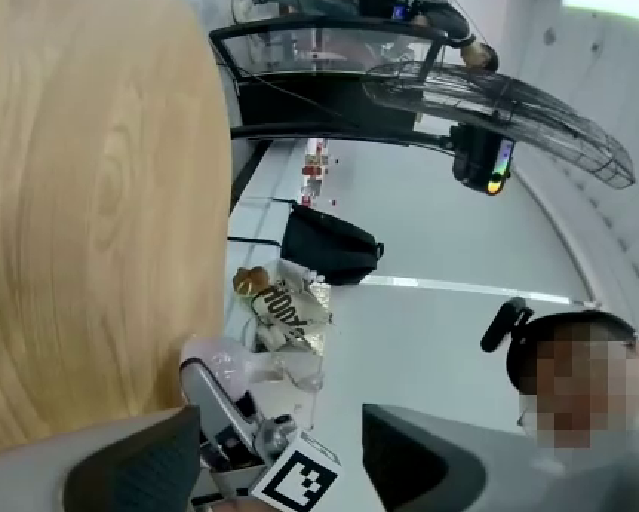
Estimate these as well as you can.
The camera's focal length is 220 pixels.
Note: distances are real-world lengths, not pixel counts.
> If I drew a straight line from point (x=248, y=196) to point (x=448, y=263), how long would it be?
Around 124.0 centimetres, point to point.
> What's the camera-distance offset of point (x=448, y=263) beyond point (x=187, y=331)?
Estimated 102.2 centimetres.
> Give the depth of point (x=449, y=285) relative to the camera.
Roughly 116.1 centimetres from the viewpoint.
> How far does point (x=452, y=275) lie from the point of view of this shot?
Looks like 120.7 centimetres.
